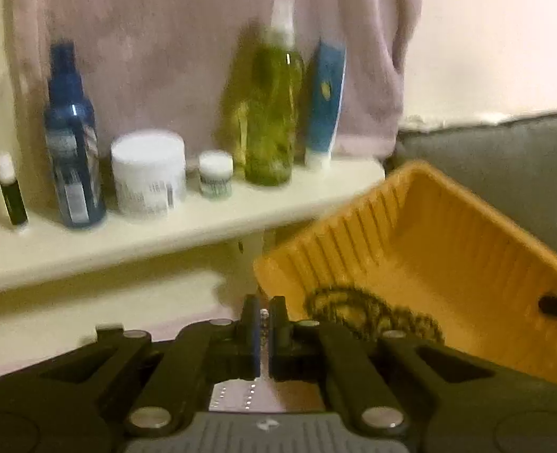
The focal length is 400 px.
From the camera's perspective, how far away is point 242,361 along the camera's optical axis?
98mm

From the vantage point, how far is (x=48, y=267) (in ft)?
0.882

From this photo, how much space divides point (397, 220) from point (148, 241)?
256 millimetres

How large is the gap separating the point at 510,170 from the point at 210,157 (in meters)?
0.324

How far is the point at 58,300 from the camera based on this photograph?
358mm

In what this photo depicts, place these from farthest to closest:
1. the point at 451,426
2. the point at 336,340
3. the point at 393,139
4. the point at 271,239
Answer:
the point at 393,139 > the point at 271,239 > the point at 336,340 > the point at 451,426

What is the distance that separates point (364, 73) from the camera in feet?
1.375

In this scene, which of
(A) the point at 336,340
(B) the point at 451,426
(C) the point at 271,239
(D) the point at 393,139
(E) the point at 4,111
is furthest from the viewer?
(D) the point at 393,139

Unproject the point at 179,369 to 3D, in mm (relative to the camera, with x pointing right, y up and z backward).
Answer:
(-21, -30, -78)

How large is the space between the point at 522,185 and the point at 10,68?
0.510m

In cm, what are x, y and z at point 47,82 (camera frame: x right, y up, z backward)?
(-18.3, 11.3, -26.0)

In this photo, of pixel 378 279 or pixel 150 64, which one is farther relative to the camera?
pixel 378 279

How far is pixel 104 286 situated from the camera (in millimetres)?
383

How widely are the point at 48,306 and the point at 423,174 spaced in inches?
16.14

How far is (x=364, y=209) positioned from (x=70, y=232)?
274 mm

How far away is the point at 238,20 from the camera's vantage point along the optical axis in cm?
31.7

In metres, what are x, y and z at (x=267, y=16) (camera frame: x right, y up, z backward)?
(-0.009, 0.191, -0.327)

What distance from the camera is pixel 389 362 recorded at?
85mm

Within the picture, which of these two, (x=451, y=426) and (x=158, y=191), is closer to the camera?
(x=451, y=426)

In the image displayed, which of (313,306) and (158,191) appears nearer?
(158,191)

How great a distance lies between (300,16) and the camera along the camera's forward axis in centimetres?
34.5

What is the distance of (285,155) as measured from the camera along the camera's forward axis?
0.368 meters

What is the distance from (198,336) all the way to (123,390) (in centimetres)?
2.7
